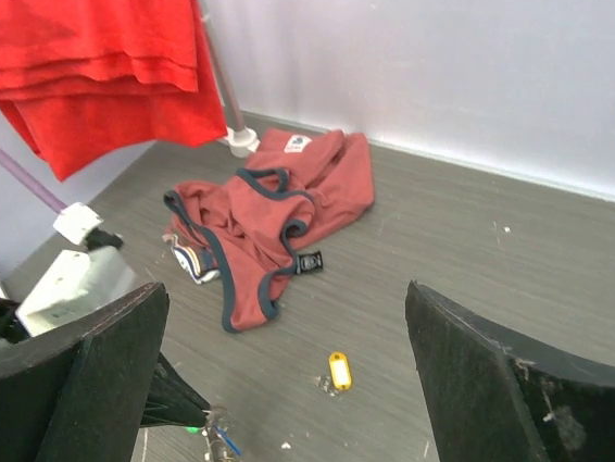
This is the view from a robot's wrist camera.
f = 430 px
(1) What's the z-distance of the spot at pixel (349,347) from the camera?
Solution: Looks like 54.0 cm.
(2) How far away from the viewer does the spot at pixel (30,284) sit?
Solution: Roughly 70.2 cm from the viewpoint.
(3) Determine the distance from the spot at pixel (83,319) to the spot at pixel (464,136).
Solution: Approximately 69.7 cm.
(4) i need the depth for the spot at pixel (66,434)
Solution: Somewhere near 8.2 cm.
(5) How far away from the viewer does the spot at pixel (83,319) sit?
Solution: 10.4 cm.
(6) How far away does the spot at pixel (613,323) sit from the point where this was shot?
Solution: About 50.8 cm.
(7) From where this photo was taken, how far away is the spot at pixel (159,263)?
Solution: Its depth is about 68.2 cm.
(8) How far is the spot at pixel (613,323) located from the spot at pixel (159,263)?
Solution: I'd say 62.7 cm.
